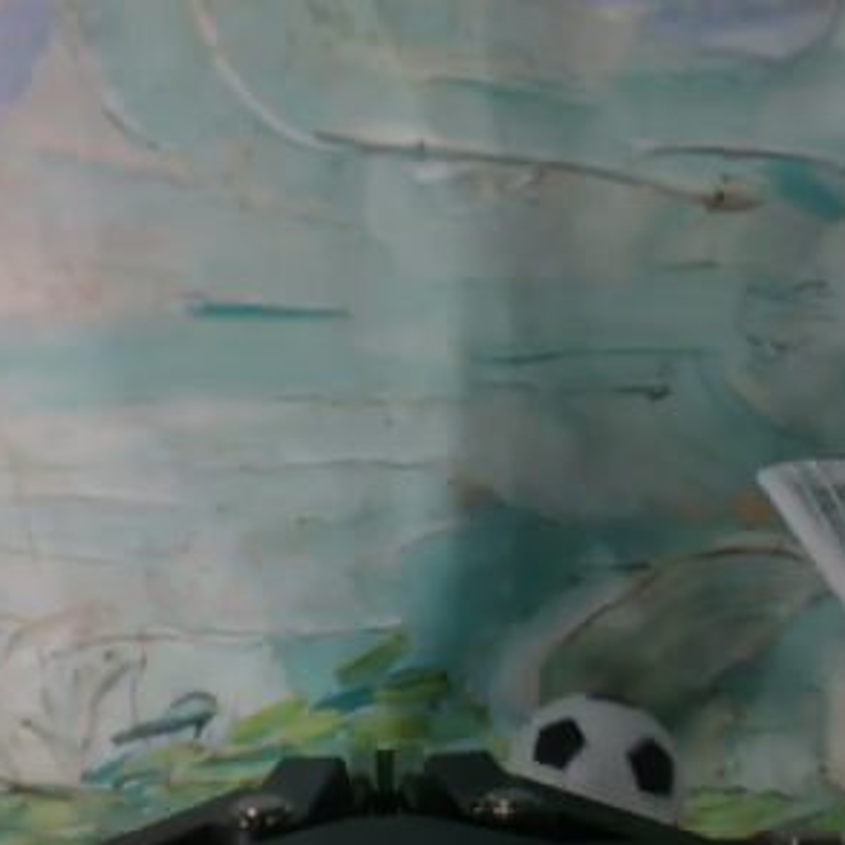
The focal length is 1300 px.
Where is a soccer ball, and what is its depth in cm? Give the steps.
Position in the image: (595, 748)
Opposite edges: (525, 724), (675, 774)
Span in pixels = sqrt((675 - 525)**2 + (774 - 724)**2) = 158 px
True span ~ 3.0 cm
Depth = focal length * true span / span in pixels = 1300 * 3.0 / 158 = 24.7 cm
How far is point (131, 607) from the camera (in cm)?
25.1
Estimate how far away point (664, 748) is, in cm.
24.7
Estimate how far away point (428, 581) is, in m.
0.251
